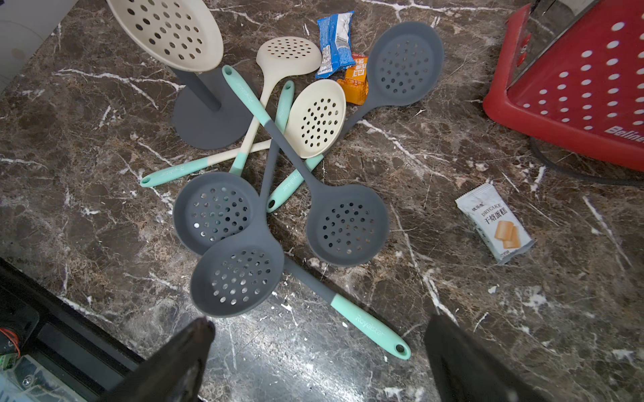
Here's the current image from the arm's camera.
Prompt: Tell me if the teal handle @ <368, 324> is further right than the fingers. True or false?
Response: true

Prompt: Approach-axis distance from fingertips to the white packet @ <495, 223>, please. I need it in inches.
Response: 6.7

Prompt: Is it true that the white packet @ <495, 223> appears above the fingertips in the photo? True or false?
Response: true

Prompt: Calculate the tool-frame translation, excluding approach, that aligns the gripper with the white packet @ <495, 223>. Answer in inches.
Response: right 8.2, down 2.3

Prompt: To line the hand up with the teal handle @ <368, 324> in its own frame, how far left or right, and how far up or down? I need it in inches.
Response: right 2.1, down 5.8

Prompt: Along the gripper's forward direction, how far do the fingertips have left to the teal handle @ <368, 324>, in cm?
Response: 10.9

